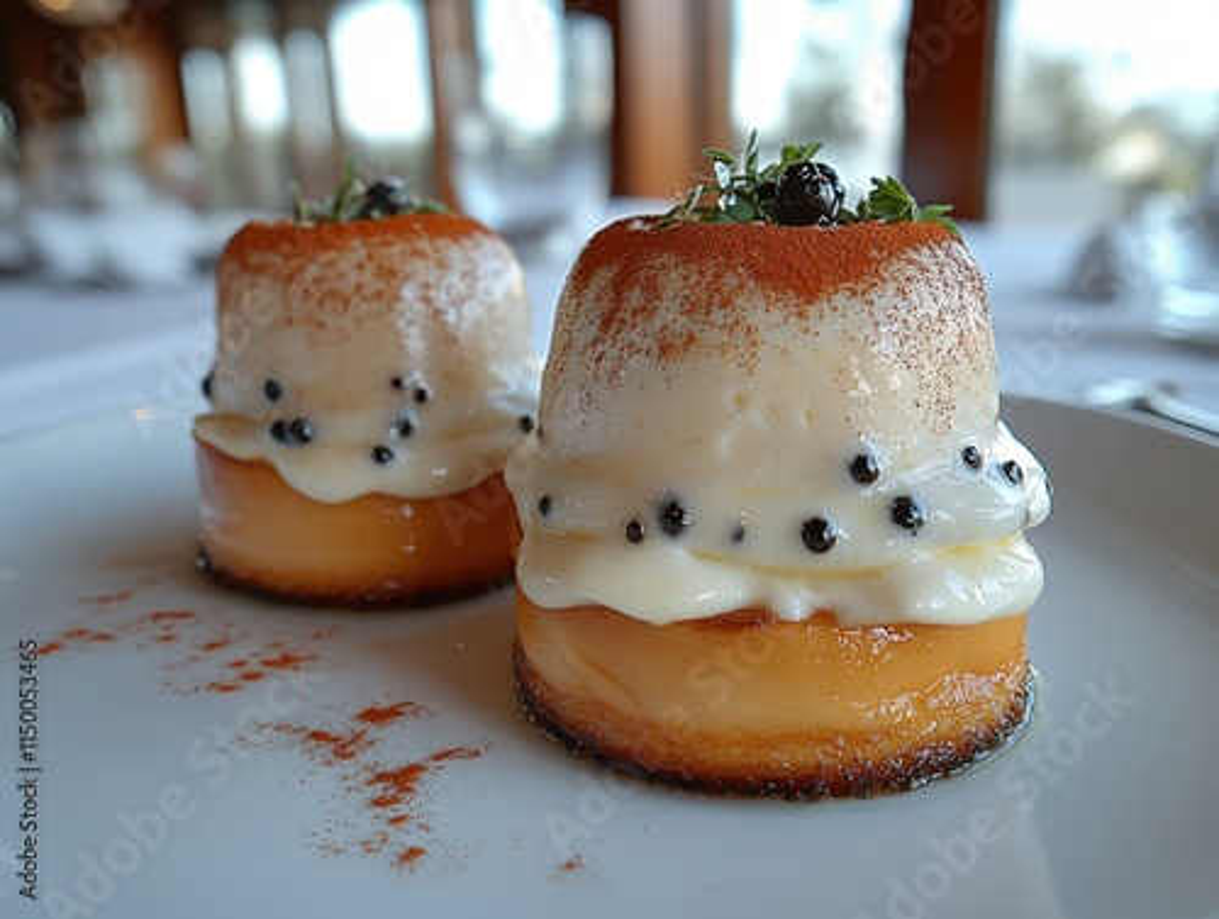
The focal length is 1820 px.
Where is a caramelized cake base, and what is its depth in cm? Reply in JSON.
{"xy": [774, 698], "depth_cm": 22.1}
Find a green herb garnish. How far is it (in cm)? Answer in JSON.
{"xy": [793, 193], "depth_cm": 23.2}
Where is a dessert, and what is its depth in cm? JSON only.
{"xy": [776, 496], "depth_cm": 22.1}
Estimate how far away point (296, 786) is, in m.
0.224
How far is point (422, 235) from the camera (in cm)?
27.9
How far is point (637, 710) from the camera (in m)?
0.227
